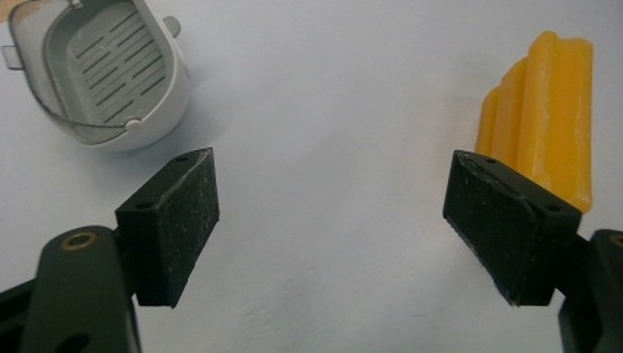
Distance of the surface at column 425, row 177 from the lens? Use a full sentence.
Answer:
Along the camera's viewing axis, the surface at column 425, row 177 is 22.5 cm out.
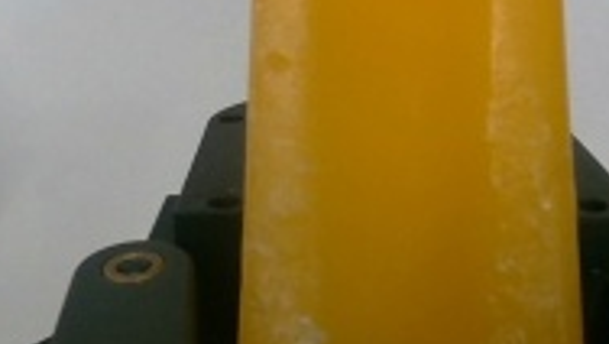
Distance of the surface at column 79, row 124 from the lens? Use a full sentence.
Answer:
Along the camera's viewing axis, the surface at column 79, row 124 is 21.6 cm out.
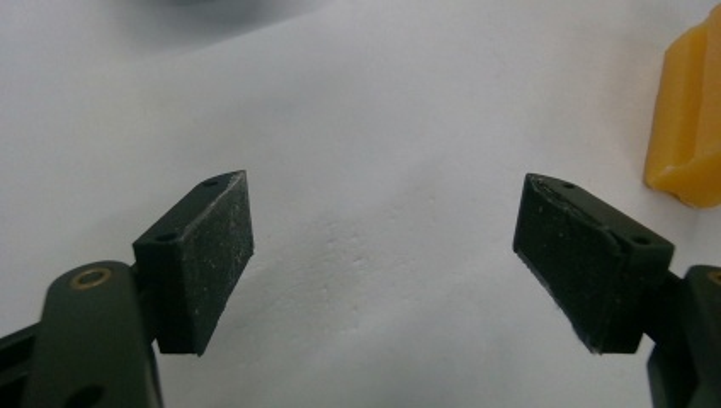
Distance of the surface at column 667, row 383 from the lens? Use a full sentence.
Answer:
Along the camera's viewing axis, the surface at column 667, row 383 is 6.5 cm out.
